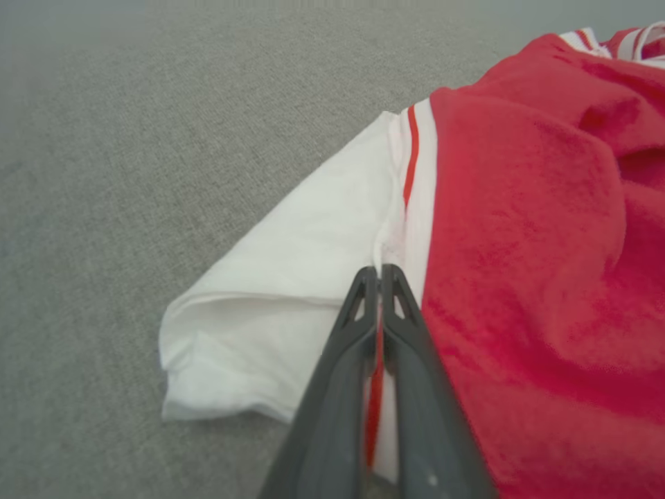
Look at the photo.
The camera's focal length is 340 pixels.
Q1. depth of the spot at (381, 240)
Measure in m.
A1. 0.111

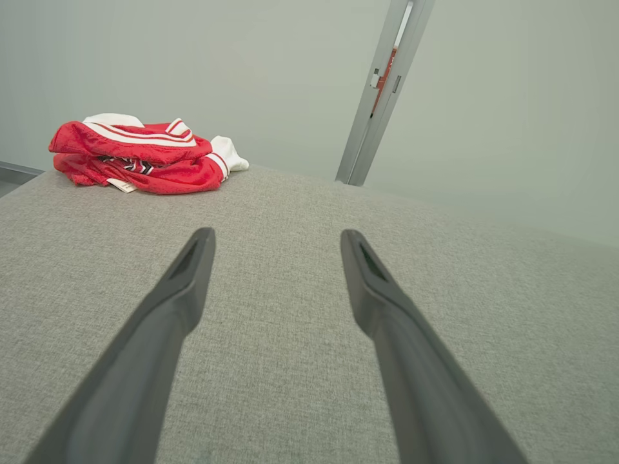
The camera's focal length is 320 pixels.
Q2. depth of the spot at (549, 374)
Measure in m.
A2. 0.259

